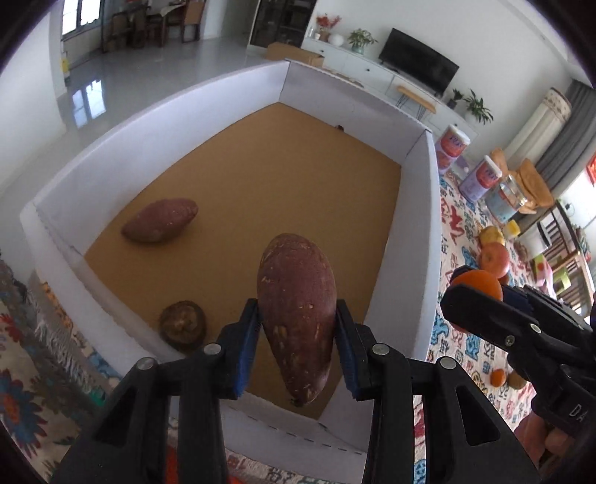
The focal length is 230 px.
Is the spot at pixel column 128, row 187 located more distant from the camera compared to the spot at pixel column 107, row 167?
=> yes
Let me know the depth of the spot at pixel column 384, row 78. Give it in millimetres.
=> About 1933 millimetres.
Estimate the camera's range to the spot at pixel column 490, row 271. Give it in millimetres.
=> Its depth is about 297 millimetres.
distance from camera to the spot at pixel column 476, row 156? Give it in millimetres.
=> Its depth is about 1975 millimetres.
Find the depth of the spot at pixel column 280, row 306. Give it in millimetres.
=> 94 millimetres.
